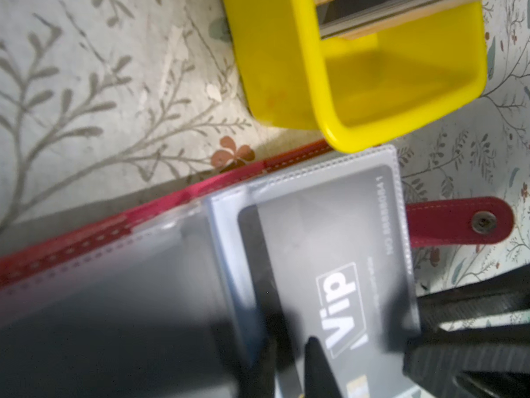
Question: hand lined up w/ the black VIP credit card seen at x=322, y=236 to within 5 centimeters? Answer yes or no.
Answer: yes

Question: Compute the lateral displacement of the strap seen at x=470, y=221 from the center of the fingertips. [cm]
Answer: right by 8.4 centimeters

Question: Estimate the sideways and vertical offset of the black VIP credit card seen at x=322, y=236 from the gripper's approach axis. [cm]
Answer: right by 1.2 centimeters / up by 3.1 centimeters

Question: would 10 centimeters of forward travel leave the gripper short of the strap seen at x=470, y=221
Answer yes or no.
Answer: no

